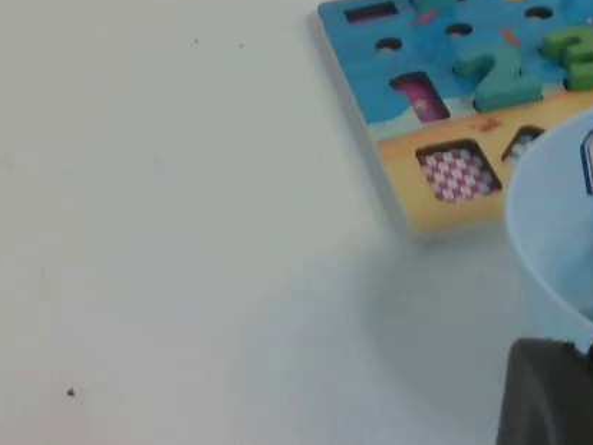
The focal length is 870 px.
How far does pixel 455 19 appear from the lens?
37.6 centimetres

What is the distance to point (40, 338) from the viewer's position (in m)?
0.27

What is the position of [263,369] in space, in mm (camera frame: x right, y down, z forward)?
(-10, 44, 262)

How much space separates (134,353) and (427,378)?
3.51 inches

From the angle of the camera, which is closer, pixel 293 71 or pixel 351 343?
pixel 351 343

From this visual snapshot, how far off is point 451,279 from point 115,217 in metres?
0.12

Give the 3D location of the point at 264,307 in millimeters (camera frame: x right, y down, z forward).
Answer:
(-10, 28, 281)

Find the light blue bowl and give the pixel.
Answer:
(547,251)

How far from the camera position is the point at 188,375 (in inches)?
10.29

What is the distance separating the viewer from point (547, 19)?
369 mm

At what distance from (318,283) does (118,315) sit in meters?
0.07

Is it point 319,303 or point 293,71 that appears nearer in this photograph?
point 319,303

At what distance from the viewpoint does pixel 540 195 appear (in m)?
0.25

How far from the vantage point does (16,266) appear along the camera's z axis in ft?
0.98

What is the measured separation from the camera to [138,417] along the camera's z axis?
9.87 inches

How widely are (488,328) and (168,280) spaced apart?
4.11 inches

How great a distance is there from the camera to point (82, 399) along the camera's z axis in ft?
0.84
